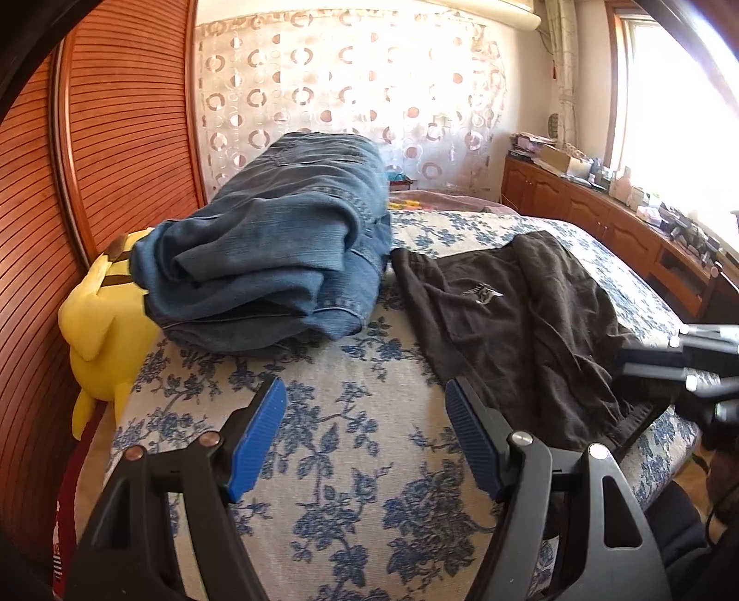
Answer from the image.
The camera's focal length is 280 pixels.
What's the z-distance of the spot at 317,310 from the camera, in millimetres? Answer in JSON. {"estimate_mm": 171}
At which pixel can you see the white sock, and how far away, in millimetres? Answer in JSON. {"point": null, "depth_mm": null}
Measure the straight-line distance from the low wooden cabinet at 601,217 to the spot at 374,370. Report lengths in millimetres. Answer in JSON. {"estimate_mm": 1653}
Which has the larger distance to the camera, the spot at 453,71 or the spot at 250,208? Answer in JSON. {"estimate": "spot at 453,71"}
